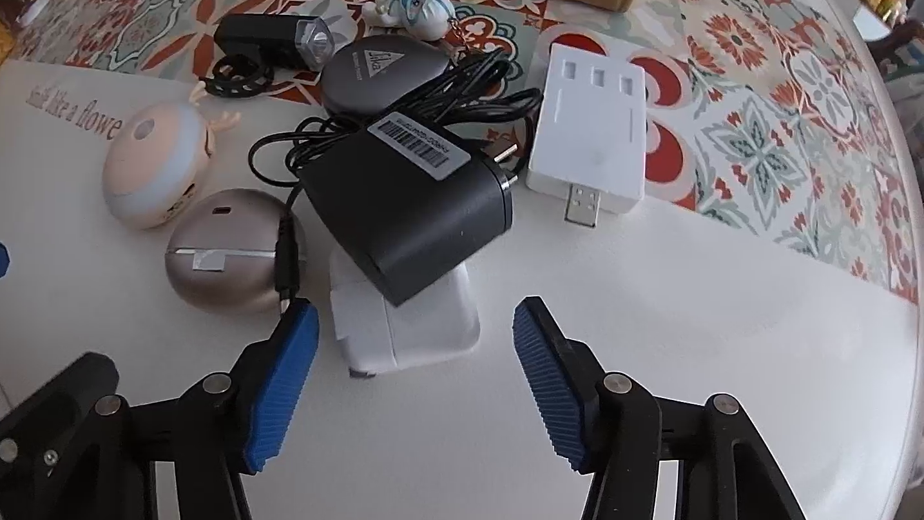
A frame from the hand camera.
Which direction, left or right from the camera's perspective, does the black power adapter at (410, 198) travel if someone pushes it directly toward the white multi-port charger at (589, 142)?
right
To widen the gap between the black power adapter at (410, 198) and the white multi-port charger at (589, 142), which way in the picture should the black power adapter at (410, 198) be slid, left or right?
left
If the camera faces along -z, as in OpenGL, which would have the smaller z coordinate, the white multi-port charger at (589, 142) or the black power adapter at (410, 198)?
the white multi-port charger
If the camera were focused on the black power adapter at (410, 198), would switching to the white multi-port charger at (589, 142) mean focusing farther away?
yes
